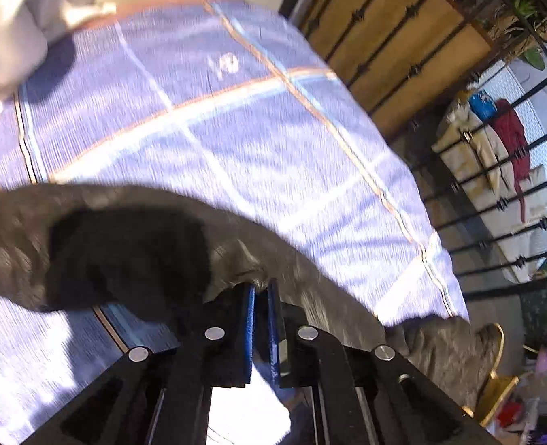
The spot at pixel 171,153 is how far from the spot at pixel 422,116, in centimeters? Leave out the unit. 62.5
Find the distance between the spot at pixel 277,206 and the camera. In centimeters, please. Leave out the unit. 21.4
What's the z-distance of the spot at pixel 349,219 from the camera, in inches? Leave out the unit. 9.3
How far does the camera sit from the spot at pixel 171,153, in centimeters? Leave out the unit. 19.2
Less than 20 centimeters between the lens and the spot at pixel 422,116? No.
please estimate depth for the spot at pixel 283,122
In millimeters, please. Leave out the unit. 243
